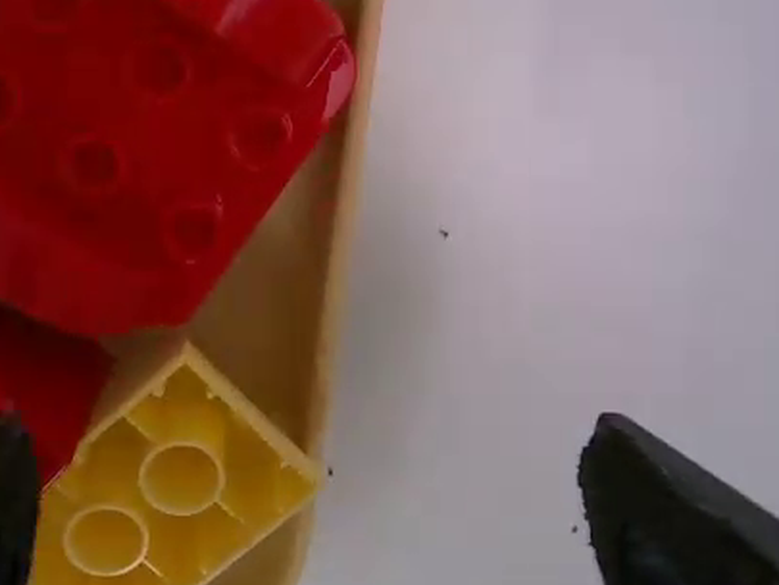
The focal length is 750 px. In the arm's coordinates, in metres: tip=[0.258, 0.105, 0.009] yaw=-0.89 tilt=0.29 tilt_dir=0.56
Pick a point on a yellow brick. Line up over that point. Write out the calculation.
Yellow brick: at (172, 489)
Spot straight below the gripper: (294, 345)
Offset right in the image ≈ -0.020 m
Offset up in the image ≈ -0.015 m
Image right, in the arm's axes = (cos(yaw), sin(yaw)) = (cos(-0.89), sin(-0.89)) = (0.629, -0.777)
Image up, in the arm's axes = (-sin(yaw), cos(yaw)) = (0.777, 0.629)
Move = offset right × image right + offset up × image up = -0.020 × (0.629, -0.777) + (-0.015) × (0.777, 0.629) = (-0.024, 0.006) m
Goal = tip + move = (0.258, 0.105) + (-0.024, 0.006) = (0.234, 0.111) m
Distance to move = √((-0.024)² + 0.006²) = 0.025 m
Lined up before moving (within 0.02 m)? 0.025 ≥ 0.02, so no
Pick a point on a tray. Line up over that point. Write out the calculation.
Tray: at (364, 72)
Spot straight below the gripper: (294, 345)
Offset right in the image ≈ 0.010 m
Offset up in the image ≈ 0.047 m
Image right, in the arm's axes = (cos(yaw), sin(yaw)) = (cos(-0.89), sin(-0.89)) = (0.629, -0.777)
Image up, in the arm's axes = (-sin(yaw), cos(yaw)) = (0.777, 0.629)
Move = offset right × image right + offset up × image up = 0.010 × (0.629, -0.777) + 0.047 × (0.777, 0.629) = (0.043, 0.022) m
Goal = tip + move = (0.258, 0.105) + (0.043, 0.022) = (0.301, 0.127) m
Distance to move = √(0.043² + 0.022²) = 0.048 m
Lined up before moving (within 0.02 m)? 0.048 ≥ 0.02, so no
